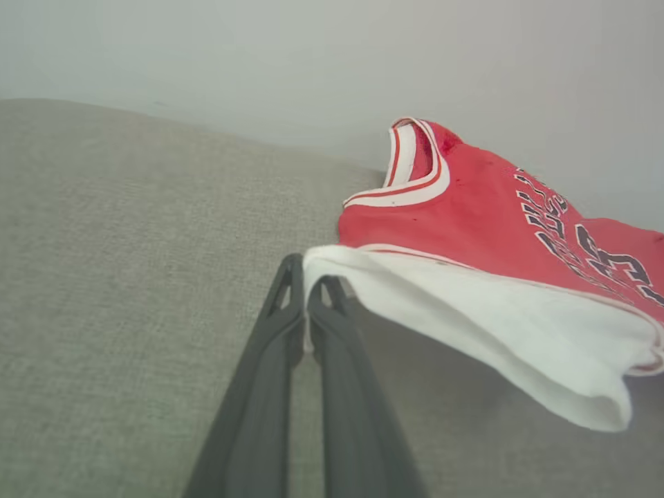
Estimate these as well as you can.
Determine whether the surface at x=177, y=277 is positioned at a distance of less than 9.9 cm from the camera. no
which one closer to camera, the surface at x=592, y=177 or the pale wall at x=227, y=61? pale wall at x=227, y=61
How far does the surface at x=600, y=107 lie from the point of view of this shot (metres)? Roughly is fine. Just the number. 0.43
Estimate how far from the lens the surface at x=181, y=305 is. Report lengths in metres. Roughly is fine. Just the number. 0.18
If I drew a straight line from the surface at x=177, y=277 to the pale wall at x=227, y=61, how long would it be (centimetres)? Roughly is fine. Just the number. 36
